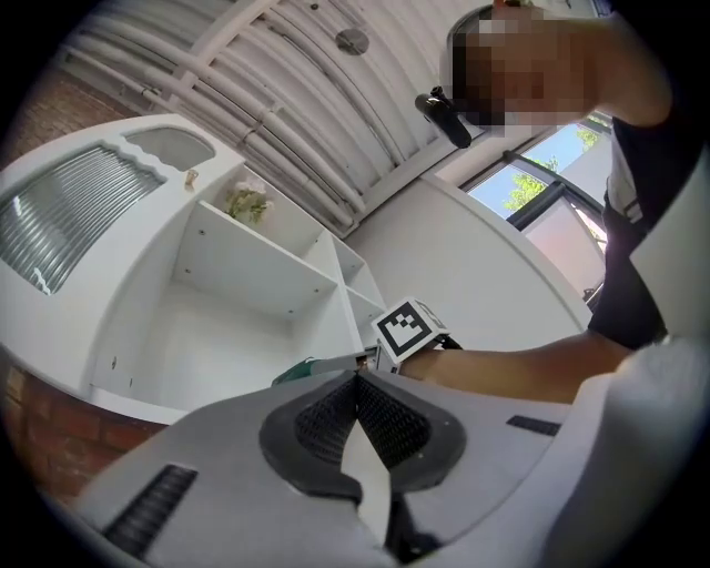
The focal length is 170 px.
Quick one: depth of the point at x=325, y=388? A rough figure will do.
Looks like 8 centimetres.
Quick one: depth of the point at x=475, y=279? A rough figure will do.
Looks like 89 centimetres.
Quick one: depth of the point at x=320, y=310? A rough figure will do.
Looks like 52 centimetres.
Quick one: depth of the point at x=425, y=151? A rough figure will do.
Looks like 145 centimetres.
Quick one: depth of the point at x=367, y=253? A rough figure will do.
Looks like 154 centimetres.
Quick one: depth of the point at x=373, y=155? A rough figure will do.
Looks like 147 centimetres.
